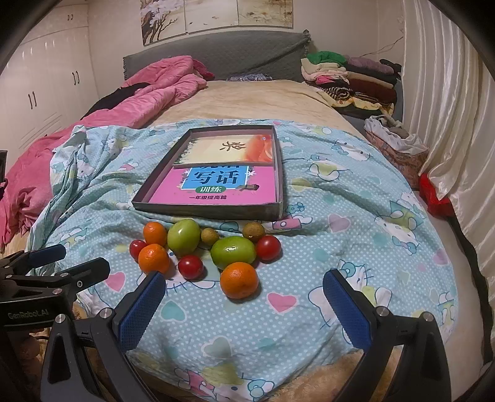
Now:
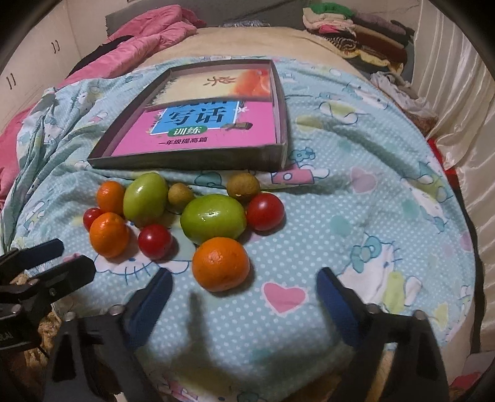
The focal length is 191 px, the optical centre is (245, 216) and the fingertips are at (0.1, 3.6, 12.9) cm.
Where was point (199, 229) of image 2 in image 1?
[224, 258]
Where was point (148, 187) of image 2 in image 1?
[188, 229]
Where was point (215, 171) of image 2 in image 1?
[234, 220]
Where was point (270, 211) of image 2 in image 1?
[272, 246]
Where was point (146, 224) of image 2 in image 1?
[184, 254]
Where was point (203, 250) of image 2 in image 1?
[229, 269]
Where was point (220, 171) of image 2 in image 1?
[237, 220]
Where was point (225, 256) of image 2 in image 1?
[244, 272]
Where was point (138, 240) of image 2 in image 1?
[177, 265]
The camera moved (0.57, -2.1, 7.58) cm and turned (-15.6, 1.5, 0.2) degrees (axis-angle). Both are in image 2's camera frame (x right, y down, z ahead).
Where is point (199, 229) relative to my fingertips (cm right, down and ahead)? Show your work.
Match in image 1: (224, 258)
Lens distortion: small
Without the rotation = (224, 258) rotated by (15.6, -1.5, -0.2) degrees = (219, 205)
Parallax in y = 205 − 229 = -24 px
Pixels from centre = 205 − 216 = -11 px
Depth = (focal length × move down − pixels from centre × move ahead) / parallax = (191 × (-2.1) − (-11) × 7.58) / (-24) = (-401.1 − (-83.38)) / (-24) = -317.72 / (-24) = 13.2 cm
Right of the camera = (x − centre x) × depth / focal length = (199 − 245) × 13.2 / 191 = -3.2 cm
Down from the camera = (y − centre y) × depth / focal length = (229 − 216) × 13.2 / 191 = 0.9 cm
Offset = (right, down, depth) − fingertips = (-3.2, 0.9, 13.2) − (0.1, 3.6, 12.9) = (-3.3, -2.7, 0.3) cm
Between the fingers? no
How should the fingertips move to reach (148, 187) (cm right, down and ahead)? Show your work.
Match in image 1: (188, 229)
Lens distortion: too large to triangulate
Depth by eye ≈ 14.6 cm
Right of the camera ≈ -8.2 cm
Down from the camera ≈ -2.5 cm
Offset = (right, down, depth) − fingertips = (-8.2, -2.5, 14.6) − (0.1, 3.6, 12.9) = (-8.3, -6.1, 1.7) cm
Between the fingers? no
